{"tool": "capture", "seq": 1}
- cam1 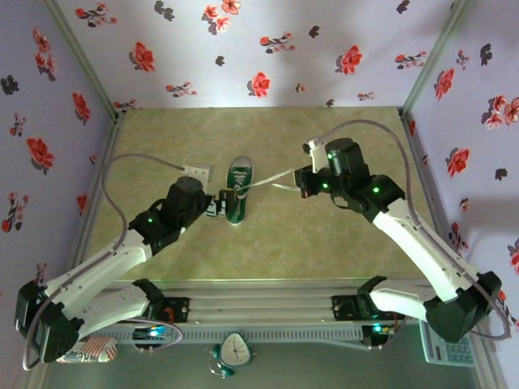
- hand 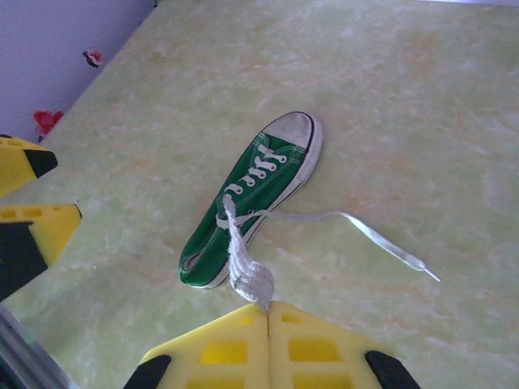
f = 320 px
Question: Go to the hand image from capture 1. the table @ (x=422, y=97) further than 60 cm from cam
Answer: no

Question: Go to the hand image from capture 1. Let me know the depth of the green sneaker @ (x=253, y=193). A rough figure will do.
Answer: 37 cm

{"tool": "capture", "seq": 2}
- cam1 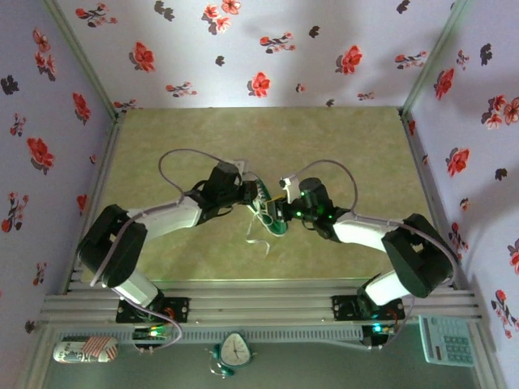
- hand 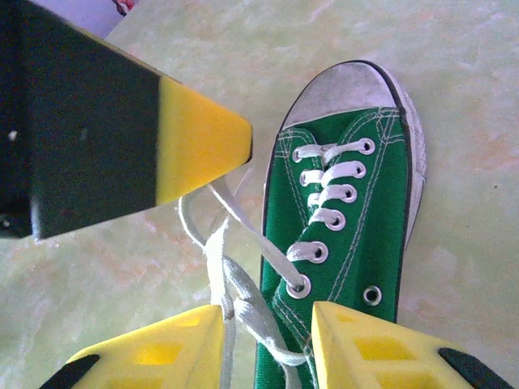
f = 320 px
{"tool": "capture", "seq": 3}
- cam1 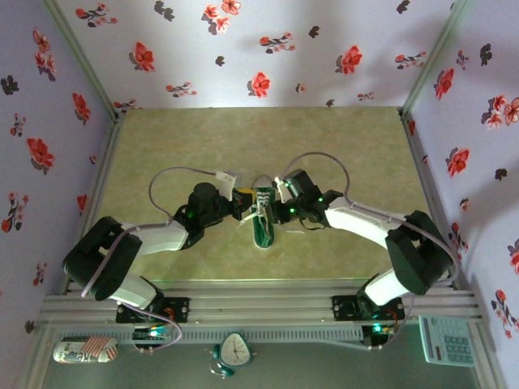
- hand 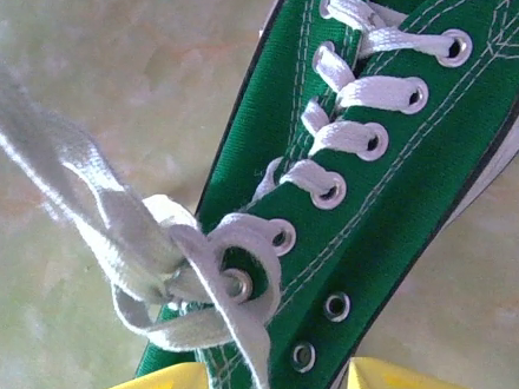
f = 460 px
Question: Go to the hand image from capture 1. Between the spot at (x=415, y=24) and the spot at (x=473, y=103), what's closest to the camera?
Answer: the spot at (x=473, y=103)

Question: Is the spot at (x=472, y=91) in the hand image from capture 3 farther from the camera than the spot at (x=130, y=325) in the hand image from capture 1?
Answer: no

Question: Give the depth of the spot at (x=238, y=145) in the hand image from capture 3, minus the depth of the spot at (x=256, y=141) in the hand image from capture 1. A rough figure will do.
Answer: -27 cm

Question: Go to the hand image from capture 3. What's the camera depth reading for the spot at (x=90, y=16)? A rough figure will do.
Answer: 23 cm

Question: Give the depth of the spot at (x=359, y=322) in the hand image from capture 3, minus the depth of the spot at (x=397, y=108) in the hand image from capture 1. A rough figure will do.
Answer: -29 cm

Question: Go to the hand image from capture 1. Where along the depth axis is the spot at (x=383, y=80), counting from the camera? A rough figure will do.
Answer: 44 cm

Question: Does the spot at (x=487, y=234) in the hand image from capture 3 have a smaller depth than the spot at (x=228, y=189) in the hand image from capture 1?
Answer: yes

